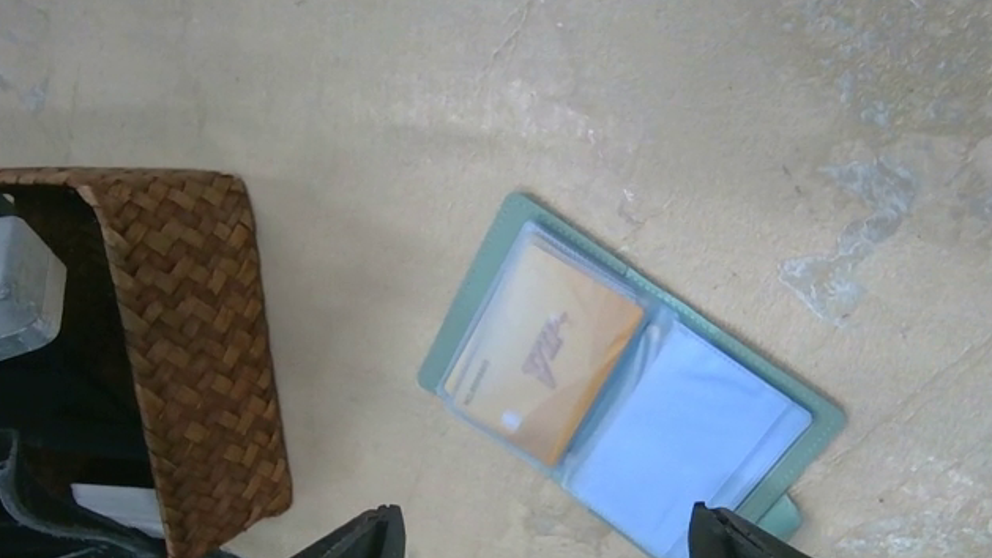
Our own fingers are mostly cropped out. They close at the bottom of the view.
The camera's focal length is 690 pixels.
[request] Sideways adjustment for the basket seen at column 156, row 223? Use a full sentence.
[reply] Measured left/right from the fingertips, the basket sits 16.7cm left.
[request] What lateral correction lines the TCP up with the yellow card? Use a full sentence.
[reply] The left-right offset of the yellow card with respect to the end effector is 0.4cm left.
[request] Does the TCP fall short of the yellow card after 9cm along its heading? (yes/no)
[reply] Yes
